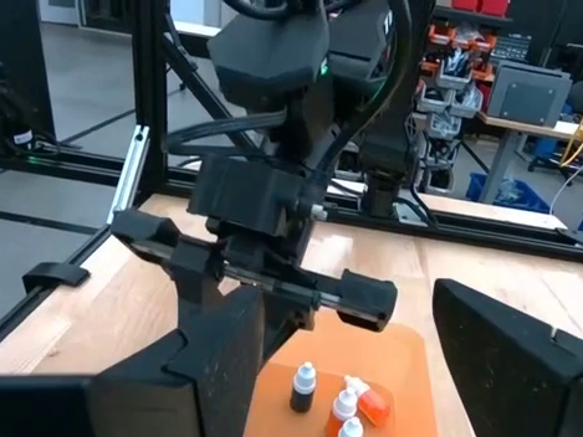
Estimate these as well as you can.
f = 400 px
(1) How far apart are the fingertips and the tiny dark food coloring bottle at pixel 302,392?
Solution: Roughly 0.242 m.
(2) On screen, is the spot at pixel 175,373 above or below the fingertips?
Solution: Below.
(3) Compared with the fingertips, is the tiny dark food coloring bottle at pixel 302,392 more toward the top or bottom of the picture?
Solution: Bottom.
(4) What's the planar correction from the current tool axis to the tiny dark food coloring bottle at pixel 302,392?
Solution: Left 0.018 m, then down 0.182 m.
